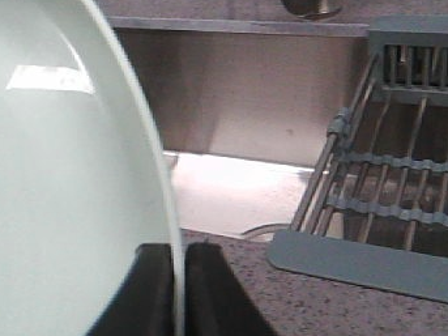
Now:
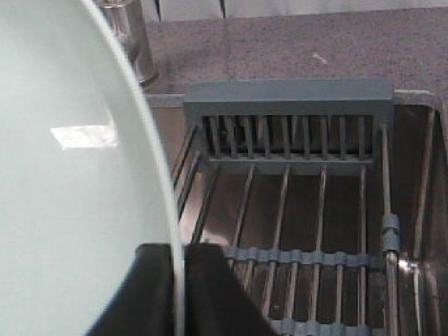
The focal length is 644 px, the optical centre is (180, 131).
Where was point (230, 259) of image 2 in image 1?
[401, 170]
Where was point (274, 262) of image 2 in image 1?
out of view
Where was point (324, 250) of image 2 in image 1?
out of view
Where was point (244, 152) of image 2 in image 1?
[418, 83]
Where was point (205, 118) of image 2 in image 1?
[386, 47]
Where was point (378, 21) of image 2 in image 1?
out of view
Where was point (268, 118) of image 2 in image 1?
out of view
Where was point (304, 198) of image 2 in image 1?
out of view
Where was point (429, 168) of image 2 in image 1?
out of view
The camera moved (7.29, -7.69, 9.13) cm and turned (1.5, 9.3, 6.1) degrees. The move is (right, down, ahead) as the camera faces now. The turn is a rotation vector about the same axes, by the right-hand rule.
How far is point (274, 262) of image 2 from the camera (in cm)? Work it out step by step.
Same point in image 1: out of view, so can't triangulate
Depth by eye ~ 54.1 cm
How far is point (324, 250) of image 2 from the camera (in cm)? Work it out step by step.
Same point in image 1: out of view, so can't triangulate
Depth by eye ~ 54.9 cm
